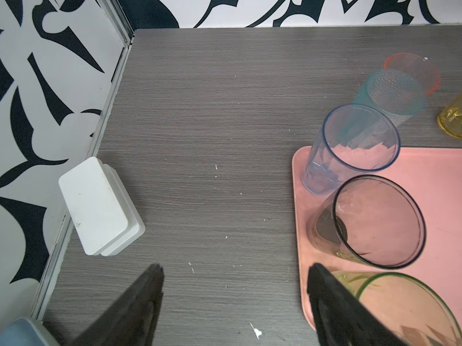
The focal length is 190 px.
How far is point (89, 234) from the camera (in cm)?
27.8
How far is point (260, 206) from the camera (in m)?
0.337
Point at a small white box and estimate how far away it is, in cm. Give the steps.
Position in the image: (108, 222)
Endpoints: (76, 165), (120, 250)
Size in pixels = √((120 - 76)² + (250 - 165)²) = 96 px
True size ≈ 14.9 cm
Distance from the camera = focal length × true size / size in pixels = 190 × 14.9 / 96 = 29.5 cm
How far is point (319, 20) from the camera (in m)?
0.521
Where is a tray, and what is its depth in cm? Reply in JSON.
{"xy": [452, 180], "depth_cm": 33.6}
